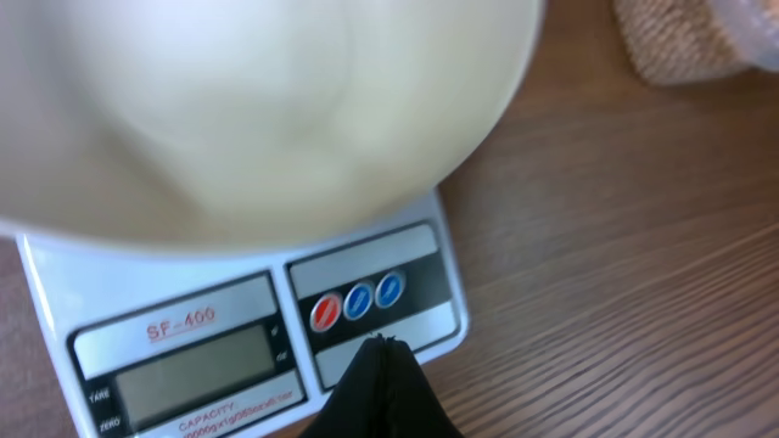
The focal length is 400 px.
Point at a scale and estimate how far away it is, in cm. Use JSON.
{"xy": [203, 346], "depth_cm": 14.3}
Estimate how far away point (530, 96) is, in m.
0.233
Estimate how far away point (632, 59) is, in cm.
26.2
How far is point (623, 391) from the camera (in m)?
0.229
